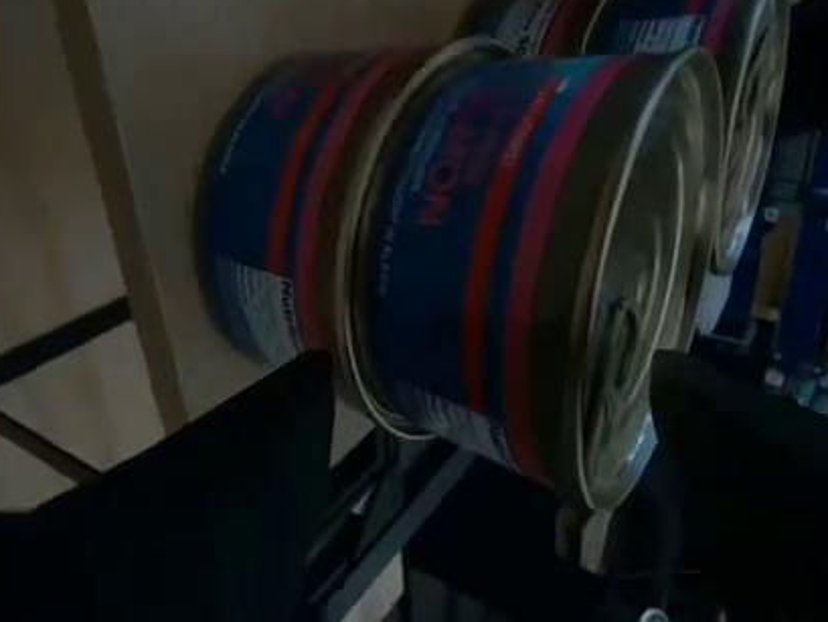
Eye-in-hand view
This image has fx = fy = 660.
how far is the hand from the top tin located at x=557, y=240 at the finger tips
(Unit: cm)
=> My estimate: 2.4 cm.
